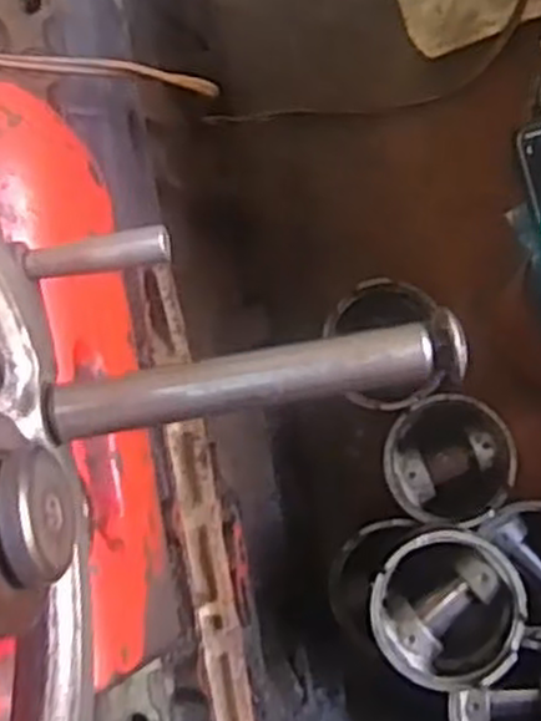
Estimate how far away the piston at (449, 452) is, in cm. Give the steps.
Endpoints: (382, 459), (517, 459)
Actual size ≈ 10.2 cm
Size in pixels = 517 − 382 = 135 px
Focal length ≈ 920 px
Depth = focal length × actual size / size in pixels = 920 × 10.2 / 135 = 69.5 cm
